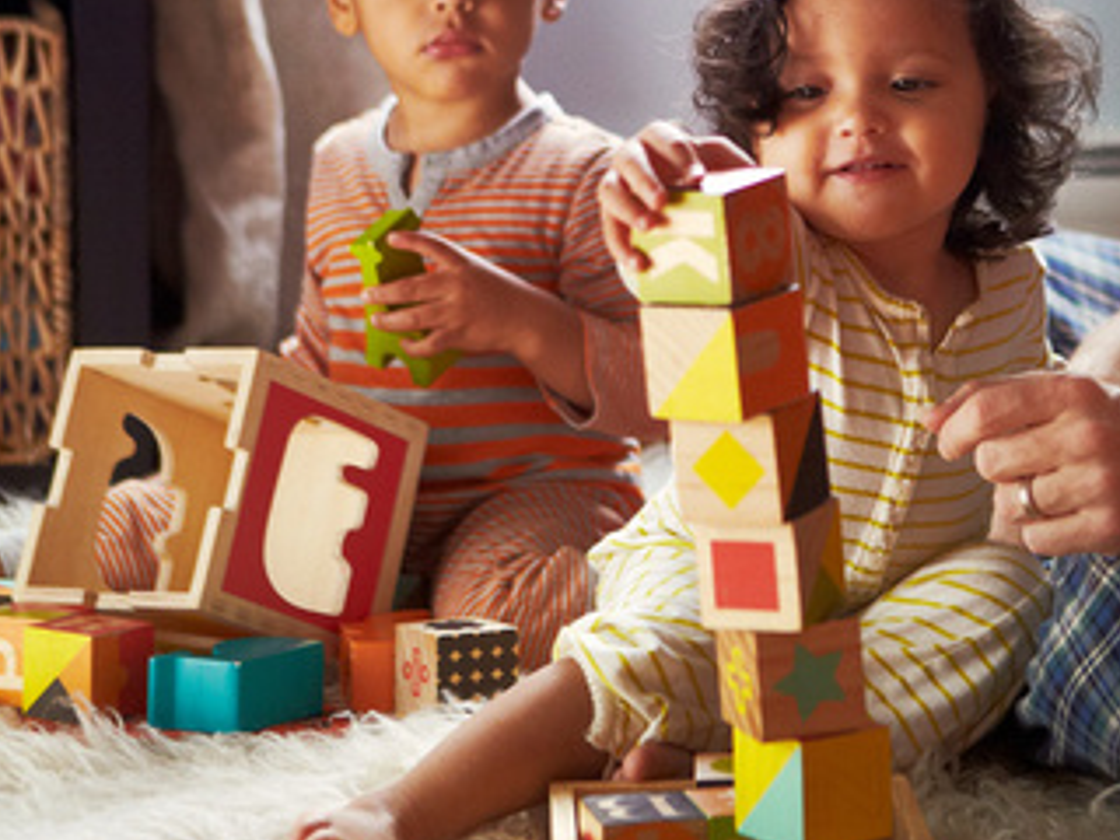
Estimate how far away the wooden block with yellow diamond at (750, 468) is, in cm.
96.4
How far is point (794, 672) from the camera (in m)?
0.97
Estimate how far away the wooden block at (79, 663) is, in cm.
135.6
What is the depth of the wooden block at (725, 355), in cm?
95.1
